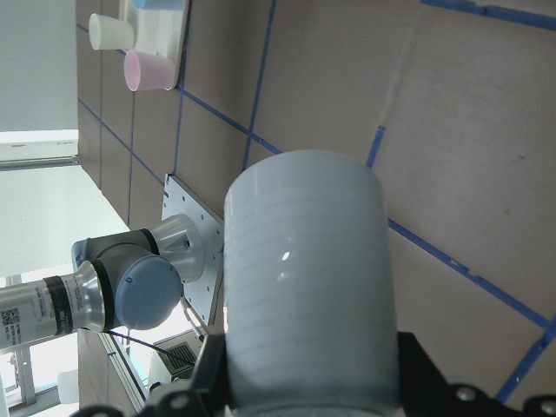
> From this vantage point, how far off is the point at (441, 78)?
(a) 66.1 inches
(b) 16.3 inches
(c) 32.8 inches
b
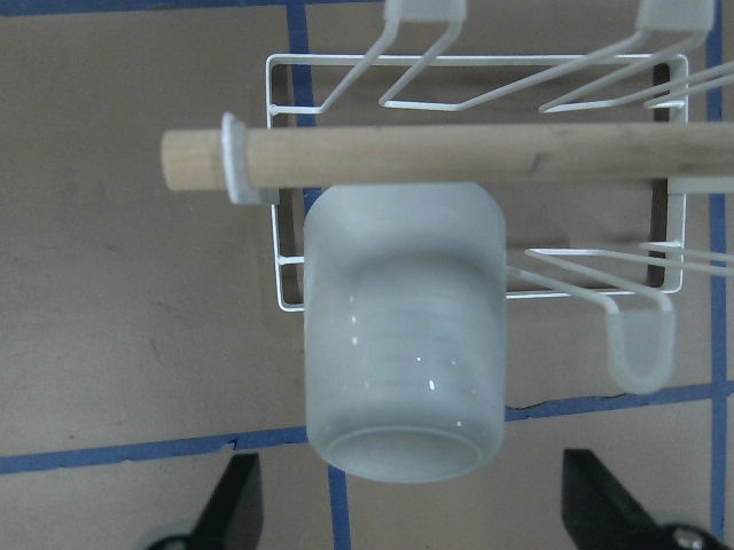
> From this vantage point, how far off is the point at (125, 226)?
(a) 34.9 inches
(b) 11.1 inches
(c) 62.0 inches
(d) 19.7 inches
b
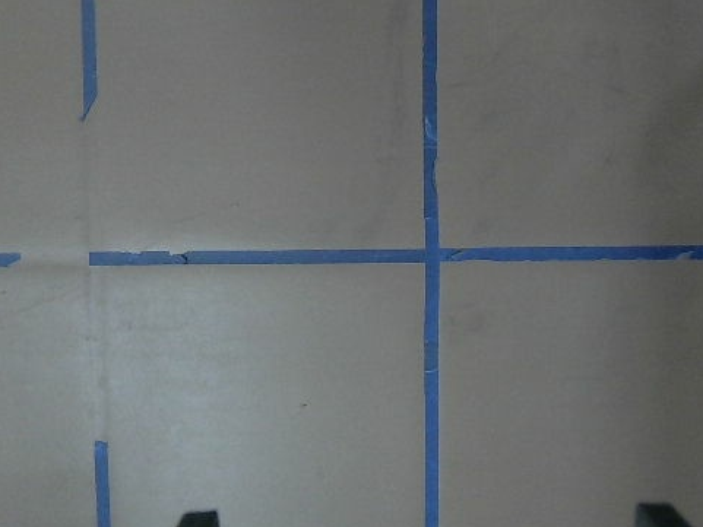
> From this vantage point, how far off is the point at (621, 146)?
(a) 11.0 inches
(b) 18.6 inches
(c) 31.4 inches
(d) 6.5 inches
b
